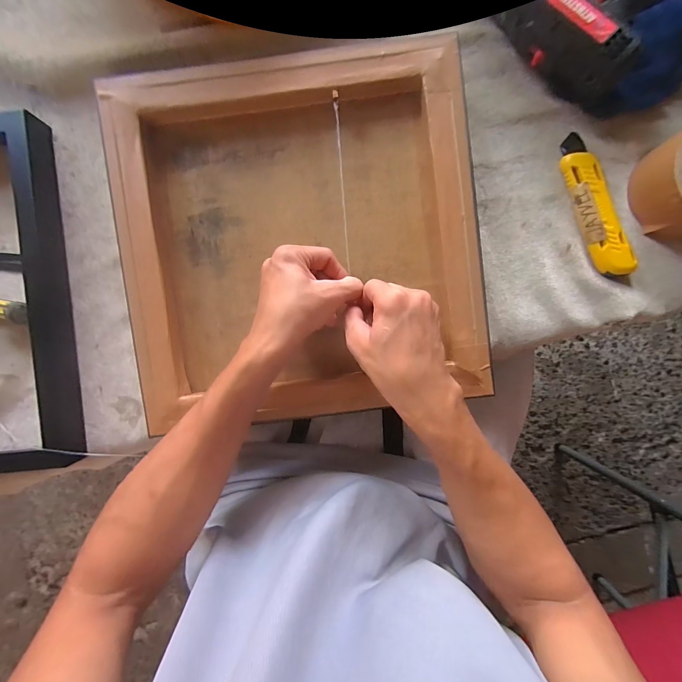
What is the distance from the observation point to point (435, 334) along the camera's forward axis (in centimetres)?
25.5

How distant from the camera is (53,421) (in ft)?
1.054

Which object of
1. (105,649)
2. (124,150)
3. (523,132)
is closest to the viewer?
(105,649)

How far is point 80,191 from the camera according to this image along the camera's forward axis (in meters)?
0.335

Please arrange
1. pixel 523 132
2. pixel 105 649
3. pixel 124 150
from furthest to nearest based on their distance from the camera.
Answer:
pixel 523 132, pixel 124 150, pixel 105 649

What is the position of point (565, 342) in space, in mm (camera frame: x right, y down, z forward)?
(744, 6, 1092)

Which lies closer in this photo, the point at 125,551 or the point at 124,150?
the point at 125,551

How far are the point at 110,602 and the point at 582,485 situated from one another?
1.372m

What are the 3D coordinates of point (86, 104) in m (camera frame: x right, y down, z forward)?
(-0.251, -0.233, 0.325)

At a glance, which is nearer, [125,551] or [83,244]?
[125,551]

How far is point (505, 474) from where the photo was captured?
0.264 m

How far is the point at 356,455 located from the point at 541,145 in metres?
0.382

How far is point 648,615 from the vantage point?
0.451m

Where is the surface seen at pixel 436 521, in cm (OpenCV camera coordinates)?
(9.3, 17.7, 32.3)

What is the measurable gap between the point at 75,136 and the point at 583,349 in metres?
1.335

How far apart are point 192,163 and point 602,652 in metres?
0.504

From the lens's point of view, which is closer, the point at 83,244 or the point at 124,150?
the point at 124,150

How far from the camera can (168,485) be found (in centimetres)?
24.3

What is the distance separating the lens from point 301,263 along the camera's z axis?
277mm

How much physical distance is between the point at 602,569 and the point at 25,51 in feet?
6.008

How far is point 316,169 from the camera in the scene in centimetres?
32.6

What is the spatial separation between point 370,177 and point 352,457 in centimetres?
29.9

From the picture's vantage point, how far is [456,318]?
312mm
